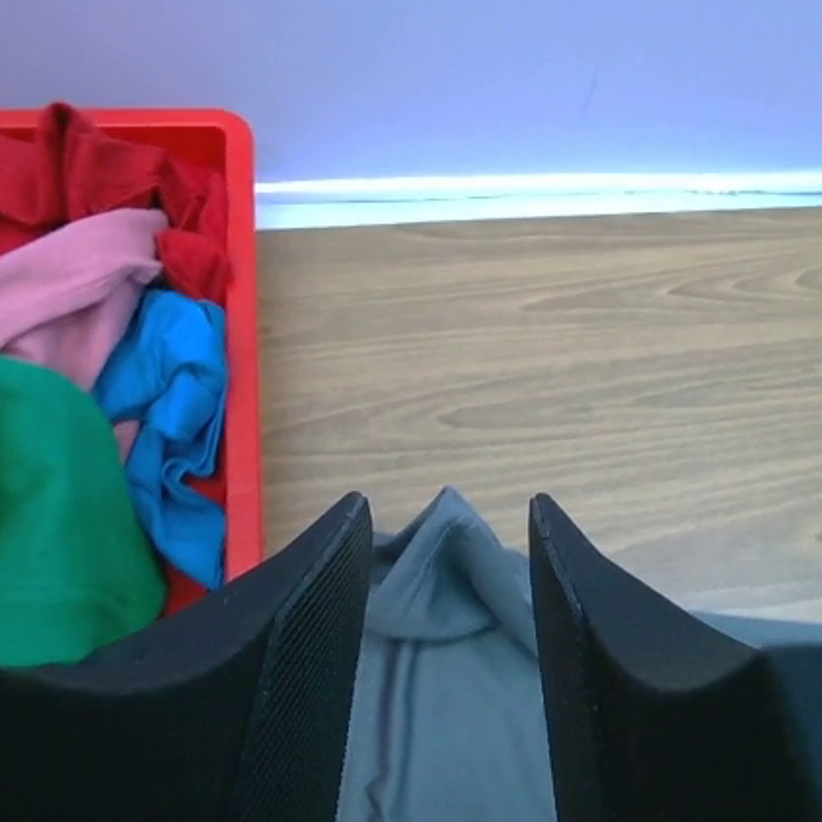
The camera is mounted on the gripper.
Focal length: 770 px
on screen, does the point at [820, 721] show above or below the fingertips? Below
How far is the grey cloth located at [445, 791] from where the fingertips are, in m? Around 0.239 meters
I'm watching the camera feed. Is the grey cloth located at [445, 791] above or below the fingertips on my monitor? Below
